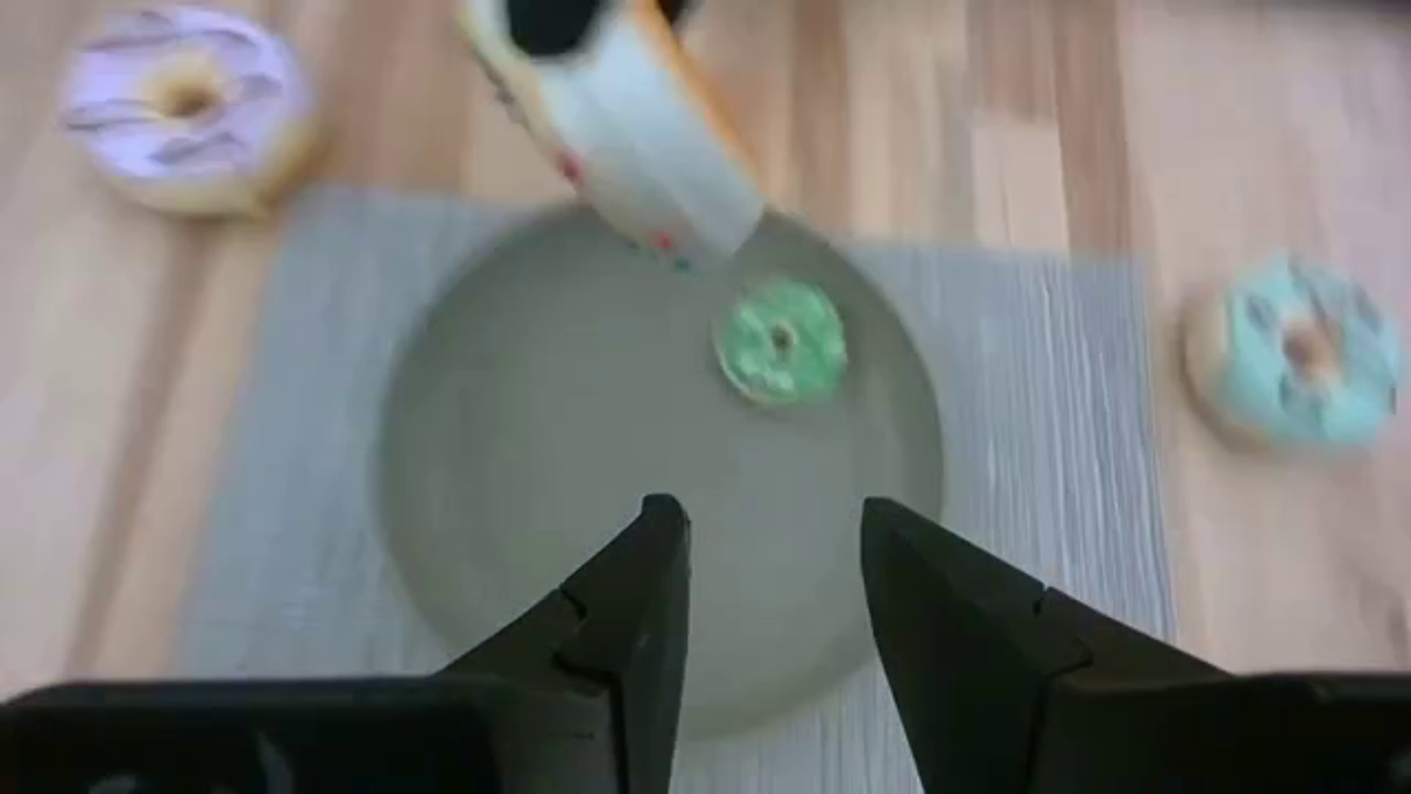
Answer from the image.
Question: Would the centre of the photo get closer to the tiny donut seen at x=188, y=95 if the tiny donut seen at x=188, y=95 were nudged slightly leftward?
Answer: No

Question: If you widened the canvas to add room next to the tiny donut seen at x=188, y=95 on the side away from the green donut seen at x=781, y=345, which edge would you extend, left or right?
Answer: Left

